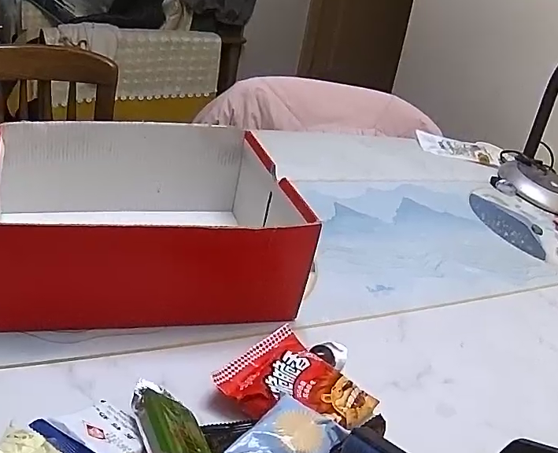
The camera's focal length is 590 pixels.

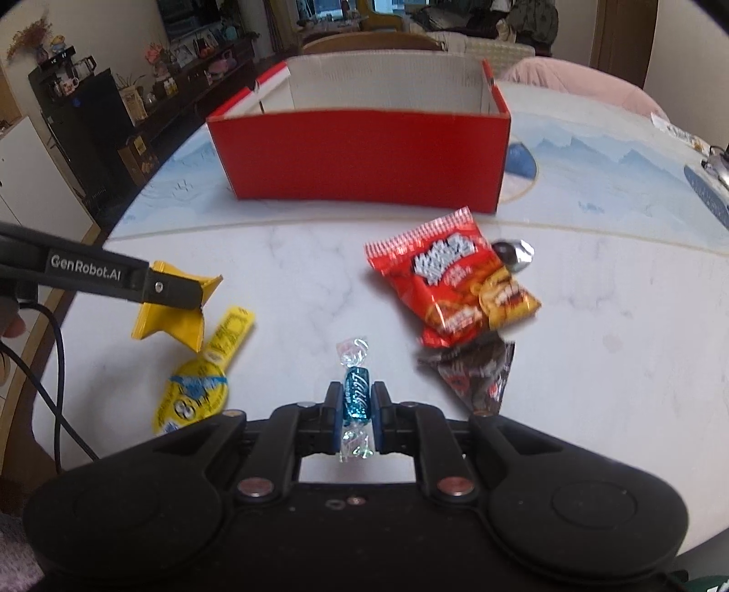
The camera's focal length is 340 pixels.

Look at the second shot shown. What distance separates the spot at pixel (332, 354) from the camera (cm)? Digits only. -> 23.7
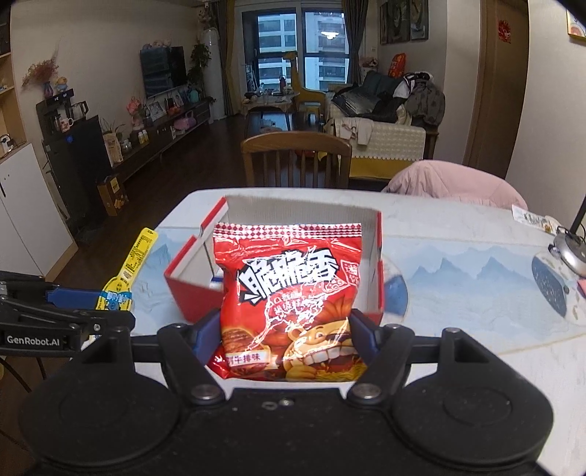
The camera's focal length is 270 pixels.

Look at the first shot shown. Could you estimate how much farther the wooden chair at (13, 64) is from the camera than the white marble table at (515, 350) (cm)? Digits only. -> 50.8
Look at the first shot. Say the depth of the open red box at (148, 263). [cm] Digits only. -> 45.3
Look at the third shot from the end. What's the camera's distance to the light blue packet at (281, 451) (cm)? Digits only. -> 35.7
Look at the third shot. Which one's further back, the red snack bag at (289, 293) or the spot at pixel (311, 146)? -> spot at pixel (311, 146)
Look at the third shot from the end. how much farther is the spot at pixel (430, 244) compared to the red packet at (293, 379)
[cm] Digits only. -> 31.6
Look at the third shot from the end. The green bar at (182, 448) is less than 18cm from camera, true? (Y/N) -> N
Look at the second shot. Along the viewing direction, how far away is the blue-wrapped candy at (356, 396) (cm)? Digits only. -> 13.2
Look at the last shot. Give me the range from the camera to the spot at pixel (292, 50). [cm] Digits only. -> 386.6
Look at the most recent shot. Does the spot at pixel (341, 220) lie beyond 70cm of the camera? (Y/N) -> N
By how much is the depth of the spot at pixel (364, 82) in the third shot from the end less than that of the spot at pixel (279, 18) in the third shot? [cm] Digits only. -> 58.5
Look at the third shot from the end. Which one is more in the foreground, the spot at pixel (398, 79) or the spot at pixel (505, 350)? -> spot at pixel (505, 350)
